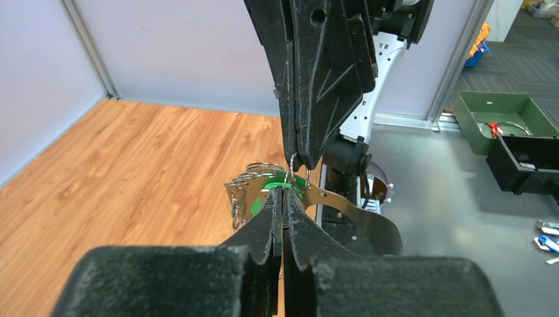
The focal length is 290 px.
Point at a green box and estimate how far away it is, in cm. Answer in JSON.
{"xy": [482, 108], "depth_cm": 82.0}
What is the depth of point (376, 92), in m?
0.506
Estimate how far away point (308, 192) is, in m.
0.158
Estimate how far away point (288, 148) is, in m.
0.151
